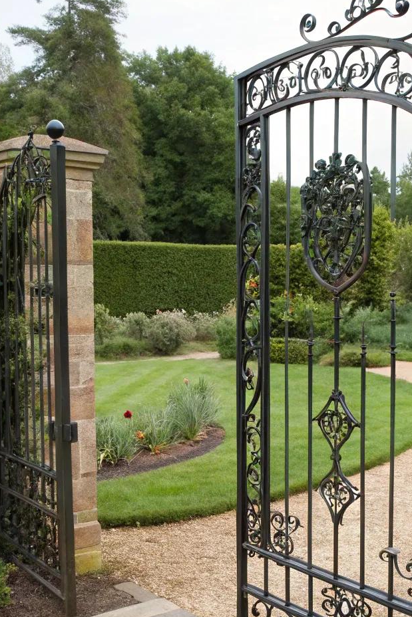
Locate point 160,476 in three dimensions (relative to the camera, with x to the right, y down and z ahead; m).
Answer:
(-0.42, 1.58, 6.78)

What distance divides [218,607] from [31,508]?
4.19 feet

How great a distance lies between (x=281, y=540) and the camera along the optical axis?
3003 mm

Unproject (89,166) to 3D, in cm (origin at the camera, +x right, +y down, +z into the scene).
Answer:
(-73, -89, 465)

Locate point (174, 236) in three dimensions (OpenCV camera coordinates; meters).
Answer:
(-1.35, -3.12, 31.89)

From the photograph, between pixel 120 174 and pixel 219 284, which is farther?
pixel 120 174

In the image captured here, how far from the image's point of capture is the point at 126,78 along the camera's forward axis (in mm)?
29016

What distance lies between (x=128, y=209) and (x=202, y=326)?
11007 millimetres

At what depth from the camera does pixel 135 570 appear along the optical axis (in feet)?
15.3

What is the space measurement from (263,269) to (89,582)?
2.50 meters

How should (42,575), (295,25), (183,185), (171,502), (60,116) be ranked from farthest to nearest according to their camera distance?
(183,185) > (60,116) > (171,502) > (42,575) > (295,25)

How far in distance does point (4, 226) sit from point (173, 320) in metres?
11.8

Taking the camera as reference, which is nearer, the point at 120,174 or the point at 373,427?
the point at 373,427

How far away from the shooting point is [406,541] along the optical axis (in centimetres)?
522

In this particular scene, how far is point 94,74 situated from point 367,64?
26464 mm

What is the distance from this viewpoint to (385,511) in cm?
589

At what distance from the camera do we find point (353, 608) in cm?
264

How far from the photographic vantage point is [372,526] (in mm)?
5458

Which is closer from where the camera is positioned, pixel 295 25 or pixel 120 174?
pixel 295 25

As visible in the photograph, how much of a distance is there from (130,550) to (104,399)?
5.34 meters

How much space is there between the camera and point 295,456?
7.35 metres

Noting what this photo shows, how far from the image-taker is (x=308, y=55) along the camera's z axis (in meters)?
2.86

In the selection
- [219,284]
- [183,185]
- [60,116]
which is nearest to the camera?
[219,284]
